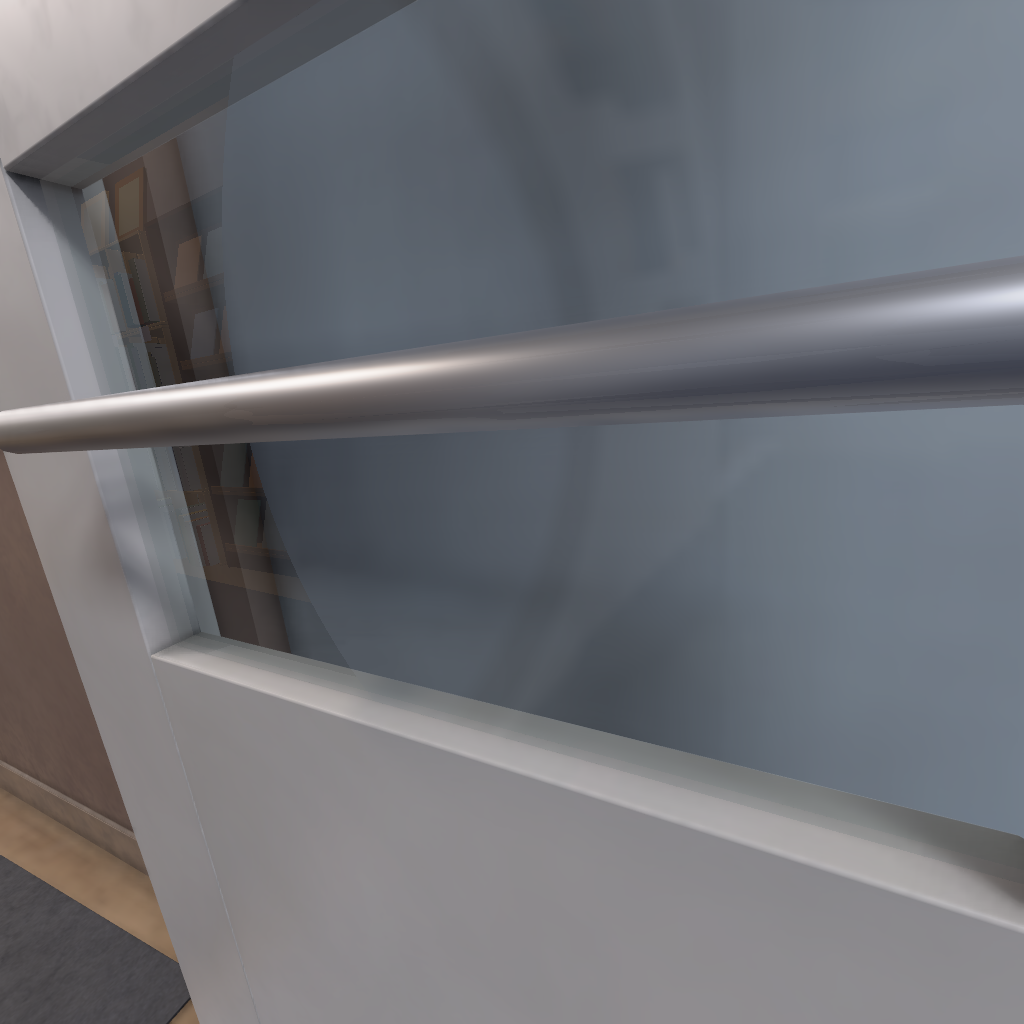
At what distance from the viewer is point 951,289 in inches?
2.84

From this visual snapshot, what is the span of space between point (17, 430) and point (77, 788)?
121.3 centimetres

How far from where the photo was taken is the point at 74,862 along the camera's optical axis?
1.00 m

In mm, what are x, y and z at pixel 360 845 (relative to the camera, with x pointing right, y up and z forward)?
(-93, -205, 303)

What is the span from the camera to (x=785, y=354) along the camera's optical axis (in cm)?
8.1

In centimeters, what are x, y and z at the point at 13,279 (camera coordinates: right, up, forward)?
(-32.2, 15.0, 31.9)

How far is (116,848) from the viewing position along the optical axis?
98.8cm

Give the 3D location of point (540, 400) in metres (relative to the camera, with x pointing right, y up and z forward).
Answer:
(0.006, 0.023, 0.104)

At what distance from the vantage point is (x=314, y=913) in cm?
35.5

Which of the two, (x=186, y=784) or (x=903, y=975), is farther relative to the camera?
(x=186, y=784)

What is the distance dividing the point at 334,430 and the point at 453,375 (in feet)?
0.15

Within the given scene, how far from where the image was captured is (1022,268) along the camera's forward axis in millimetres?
69

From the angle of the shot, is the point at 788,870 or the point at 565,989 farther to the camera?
the point at 565,989

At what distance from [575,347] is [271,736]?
0.33m

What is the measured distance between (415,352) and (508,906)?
0.905 feet

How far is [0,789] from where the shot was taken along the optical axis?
1.23m

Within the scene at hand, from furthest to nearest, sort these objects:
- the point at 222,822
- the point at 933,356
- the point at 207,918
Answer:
1. the point at 207,918
2. the point at 222,822
3. the point at 933,356

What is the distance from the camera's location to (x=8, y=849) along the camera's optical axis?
104.8 cm

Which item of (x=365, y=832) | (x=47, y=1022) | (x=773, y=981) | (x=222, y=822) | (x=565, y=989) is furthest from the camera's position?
(x=47, y=1022)

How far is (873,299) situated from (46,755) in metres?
1.53

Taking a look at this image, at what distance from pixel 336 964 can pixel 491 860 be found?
0.728ft

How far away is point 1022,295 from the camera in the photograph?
2.67 inches

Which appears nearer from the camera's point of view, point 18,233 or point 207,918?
point 18,233
